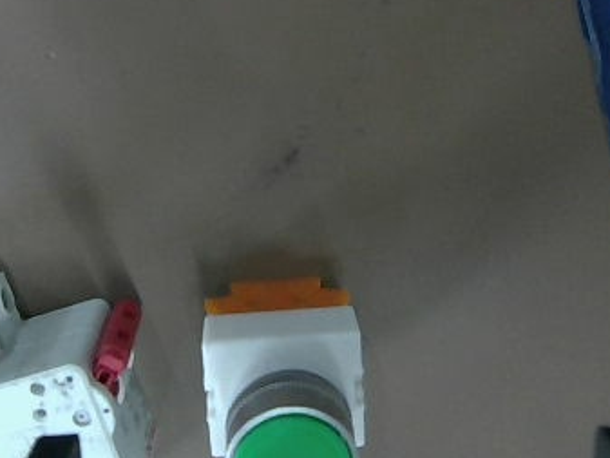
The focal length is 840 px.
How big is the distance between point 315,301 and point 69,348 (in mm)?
61

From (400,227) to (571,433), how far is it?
81mm

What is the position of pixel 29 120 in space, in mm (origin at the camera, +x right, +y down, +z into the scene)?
(-70, -27, 208)

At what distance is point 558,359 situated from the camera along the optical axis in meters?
0.240

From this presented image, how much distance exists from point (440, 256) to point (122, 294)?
0.282 feet

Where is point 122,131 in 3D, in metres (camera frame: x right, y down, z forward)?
(-0.047, -0.025, 0.211)

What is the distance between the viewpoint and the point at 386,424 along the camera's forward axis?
0.244 metres

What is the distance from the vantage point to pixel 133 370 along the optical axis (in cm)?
22.9

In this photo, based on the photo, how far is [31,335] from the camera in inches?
8.43

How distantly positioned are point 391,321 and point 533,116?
67 millimetres

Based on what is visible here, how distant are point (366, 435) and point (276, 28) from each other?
118mm

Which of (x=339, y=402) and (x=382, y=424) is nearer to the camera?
(x=339, y=402)

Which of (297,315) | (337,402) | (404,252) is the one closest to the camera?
(337,402)

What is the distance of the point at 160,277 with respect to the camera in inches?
8.86

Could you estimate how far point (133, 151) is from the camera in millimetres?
213

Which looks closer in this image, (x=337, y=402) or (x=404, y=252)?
(x=337, y=402)

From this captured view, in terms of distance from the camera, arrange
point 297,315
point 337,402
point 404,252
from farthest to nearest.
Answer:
point 404,252, point 297,315, point 337,402

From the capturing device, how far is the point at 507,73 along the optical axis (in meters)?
0.211

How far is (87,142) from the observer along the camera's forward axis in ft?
0.693

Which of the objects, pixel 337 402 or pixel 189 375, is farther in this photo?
pixel 189 375

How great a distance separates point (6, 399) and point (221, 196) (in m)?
0.071

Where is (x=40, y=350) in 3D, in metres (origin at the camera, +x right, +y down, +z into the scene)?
(-0.064, 0.029, 0.204)

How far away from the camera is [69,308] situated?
0.223 metres
